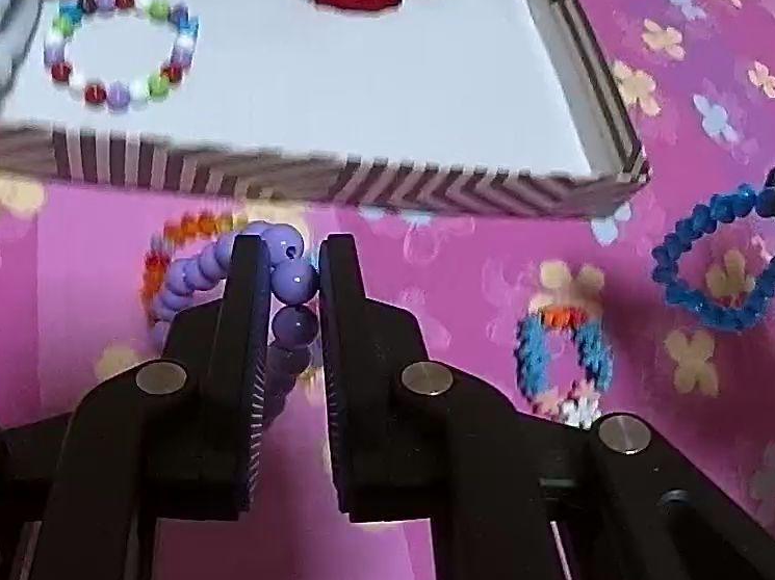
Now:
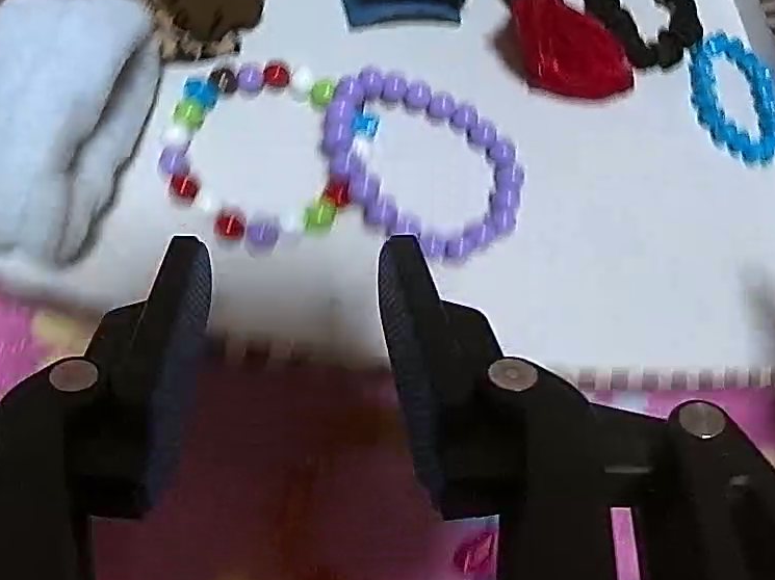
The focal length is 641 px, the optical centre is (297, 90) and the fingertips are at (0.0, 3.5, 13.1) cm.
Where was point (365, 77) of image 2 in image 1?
out of view
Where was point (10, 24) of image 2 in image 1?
out of view
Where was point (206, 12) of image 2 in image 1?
out of view
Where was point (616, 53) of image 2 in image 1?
out of view
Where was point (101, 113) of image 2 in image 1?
[3, 18]
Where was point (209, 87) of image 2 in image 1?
[76, 8]
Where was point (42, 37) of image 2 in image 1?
out of view
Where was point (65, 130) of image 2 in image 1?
out of view
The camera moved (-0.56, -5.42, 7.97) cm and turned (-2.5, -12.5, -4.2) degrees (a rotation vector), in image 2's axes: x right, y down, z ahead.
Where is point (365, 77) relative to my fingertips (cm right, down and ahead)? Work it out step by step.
In image 1: out of view, so can't triangulate
Depth ≈ 21.3 cm
Right of the camera = (x - centre x) * depth / focal length = (365 - 297) * 21.3 / 641 = 2.3 cm
Down from the camera = (y - centre y) * depth / focal length = (77 - 90) * 21.3 / 641 = -0.4 cm
Offset = (right, down, depth) - fingertips = (2.3, -0.4, 21.3) - (0.0, 3.5, 13.1) = (2.3, -3.9, 8.2) cm
Is that point where the fingertips would close? no
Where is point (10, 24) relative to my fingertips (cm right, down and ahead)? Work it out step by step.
In image 1: out of view, so can't triangulate
Depth ≈ 17.7 cm
Right of the camera ≈ -8.6 cm
Down from the camera ≈ -2.0 cm
Offset = (right, down, depth) - fingertips = (-8.6, -2.0, 17.7) - (0.0, 3.5, 13.1) = (-8.6, -5.5, 4.6) cm
Is that point where the fingertips would close? no
